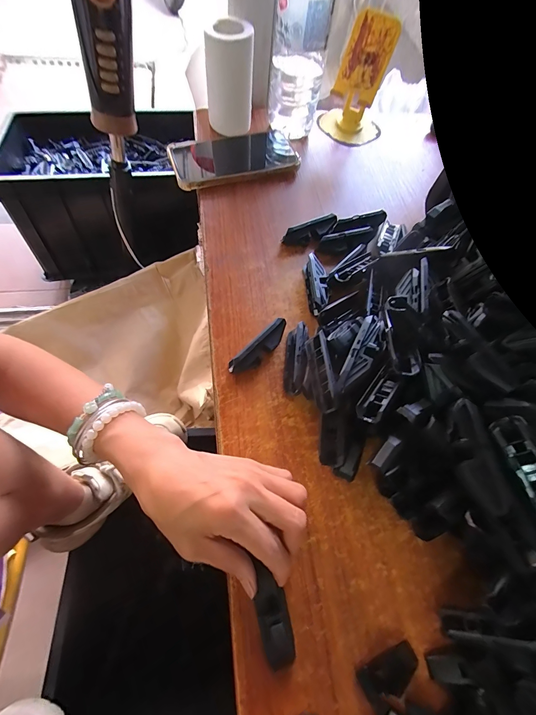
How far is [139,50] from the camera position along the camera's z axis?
160.0 centimetres

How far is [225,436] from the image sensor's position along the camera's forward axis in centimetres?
27.4

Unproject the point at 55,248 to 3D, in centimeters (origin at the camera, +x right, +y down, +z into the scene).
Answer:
(-65.0, -33.1, 96.6)

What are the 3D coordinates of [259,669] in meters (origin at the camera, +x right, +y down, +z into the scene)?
(-0.006, 0.208, 0.208)

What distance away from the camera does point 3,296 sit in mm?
999

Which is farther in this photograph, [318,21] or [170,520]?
[318,21]

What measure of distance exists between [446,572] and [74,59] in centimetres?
251.6

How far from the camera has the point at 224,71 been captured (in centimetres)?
41.6

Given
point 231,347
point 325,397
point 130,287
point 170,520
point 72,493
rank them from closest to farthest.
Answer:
point 170,520, point 325,397, point 231,347, point 72,493, point 130,287

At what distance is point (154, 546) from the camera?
590 mm

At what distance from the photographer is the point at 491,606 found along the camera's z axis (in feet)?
0.664

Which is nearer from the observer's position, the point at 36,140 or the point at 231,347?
the point at 231,347

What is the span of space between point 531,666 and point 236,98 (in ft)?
2.109

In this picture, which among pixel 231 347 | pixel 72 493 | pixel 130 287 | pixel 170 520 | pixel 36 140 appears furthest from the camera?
pixel 36 140

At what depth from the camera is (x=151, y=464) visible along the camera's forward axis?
0.222 metres

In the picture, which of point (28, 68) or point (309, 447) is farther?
point (28, 68)

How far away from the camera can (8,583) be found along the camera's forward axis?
17.15 inches

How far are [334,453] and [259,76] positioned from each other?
540 millimetres

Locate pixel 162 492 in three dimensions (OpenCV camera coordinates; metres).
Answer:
(-0.071, 0.091, 0.210)

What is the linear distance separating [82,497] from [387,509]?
0.350 m

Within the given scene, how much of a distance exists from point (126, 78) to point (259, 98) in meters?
0.200

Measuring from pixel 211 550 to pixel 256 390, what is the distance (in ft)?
0.439

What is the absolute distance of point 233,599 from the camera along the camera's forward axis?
0.224 meters
